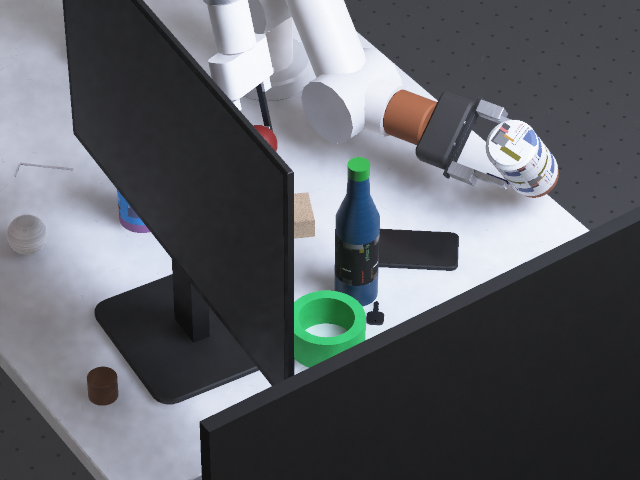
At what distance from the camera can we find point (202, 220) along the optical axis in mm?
2974

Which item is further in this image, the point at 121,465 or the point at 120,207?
the point at 120,207

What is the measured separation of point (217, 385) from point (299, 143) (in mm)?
519

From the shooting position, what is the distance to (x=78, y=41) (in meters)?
3.165

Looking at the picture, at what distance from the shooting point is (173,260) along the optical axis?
10.254 ft

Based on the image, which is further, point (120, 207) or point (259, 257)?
point (120, 207)

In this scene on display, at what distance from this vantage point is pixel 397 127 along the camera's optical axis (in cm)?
337.4

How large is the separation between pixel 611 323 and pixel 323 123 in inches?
24.46

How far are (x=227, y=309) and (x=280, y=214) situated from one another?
30.1 cm

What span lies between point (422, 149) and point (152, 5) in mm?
640

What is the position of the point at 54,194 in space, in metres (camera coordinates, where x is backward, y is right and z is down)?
(-3.438, -0.384, -0.066)

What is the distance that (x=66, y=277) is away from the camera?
3307 millimetres

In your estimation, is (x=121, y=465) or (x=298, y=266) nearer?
(x=121, y=465)

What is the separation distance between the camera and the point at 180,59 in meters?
2.852

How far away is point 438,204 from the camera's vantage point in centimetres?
342.6

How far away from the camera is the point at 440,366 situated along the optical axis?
2.832m

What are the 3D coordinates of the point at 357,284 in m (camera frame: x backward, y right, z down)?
(-3.237, 0.051, 0.061)
